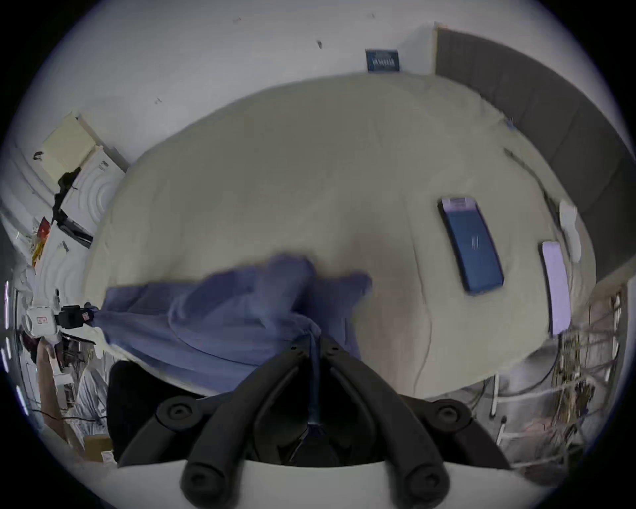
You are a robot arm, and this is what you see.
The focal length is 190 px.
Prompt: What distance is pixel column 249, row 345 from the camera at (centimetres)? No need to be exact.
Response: 19

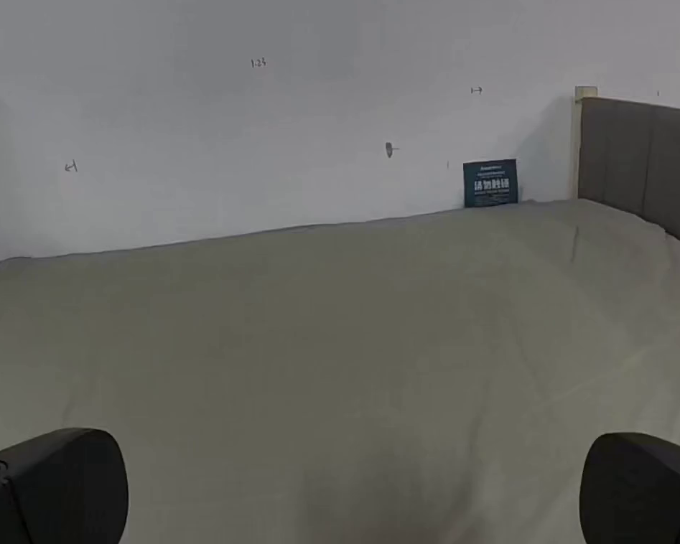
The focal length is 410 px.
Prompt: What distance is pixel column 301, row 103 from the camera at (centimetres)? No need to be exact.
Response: 104

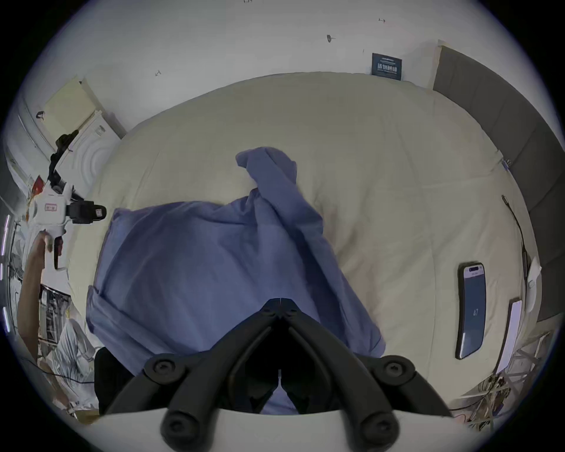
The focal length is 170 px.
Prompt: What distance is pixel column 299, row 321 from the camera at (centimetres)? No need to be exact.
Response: 8

